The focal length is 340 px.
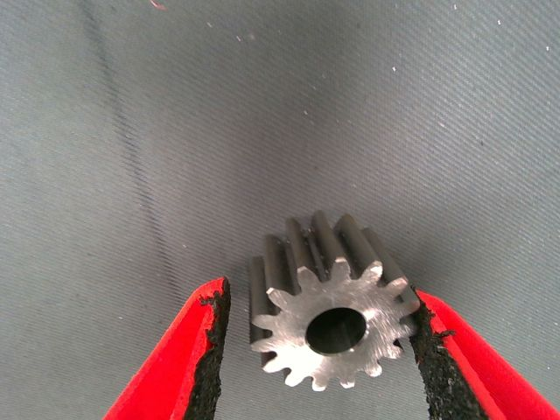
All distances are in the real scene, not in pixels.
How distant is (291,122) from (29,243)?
3.05 inches

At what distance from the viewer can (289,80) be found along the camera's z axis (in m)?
0.082

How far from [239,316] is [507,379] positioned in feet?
0.245

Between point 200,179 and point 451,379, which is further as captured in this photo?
point 200,179

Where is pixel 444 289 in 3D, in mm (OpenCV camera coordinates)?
(55, 26, 117)

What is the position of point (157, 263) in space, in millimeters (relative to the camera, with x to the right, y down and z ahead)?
(-37, 14, 99)

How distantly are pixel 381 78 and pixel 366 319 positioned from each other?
2.31 inches

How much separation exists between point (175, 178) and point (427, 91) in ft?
0.225

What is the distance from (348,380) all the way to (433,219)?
0.053 m

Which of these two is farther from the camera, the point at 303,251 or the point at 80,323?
the point at 80,323

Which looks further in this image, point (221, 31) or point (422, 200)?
point (422, 200)

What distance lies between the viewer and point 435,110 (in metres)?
0.089

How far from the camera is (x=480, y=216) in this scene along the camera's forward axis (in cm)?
10.5

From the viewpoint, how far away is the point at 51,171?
8.4 cm

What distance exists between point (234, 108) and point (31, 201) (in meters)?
0.057

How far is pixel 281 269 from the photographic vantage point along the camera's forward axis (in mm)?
83

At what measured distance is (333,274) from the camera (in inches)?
2.88

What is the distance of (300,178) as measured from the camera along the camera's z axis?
3.65 inches

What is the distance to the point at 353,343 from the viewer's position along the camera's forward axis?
0.272ft

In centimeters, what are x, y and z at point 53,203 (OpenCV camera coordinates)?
(-6.0, -0.3, 8.7)

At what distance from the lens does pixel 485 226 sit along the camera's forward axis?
0.107m
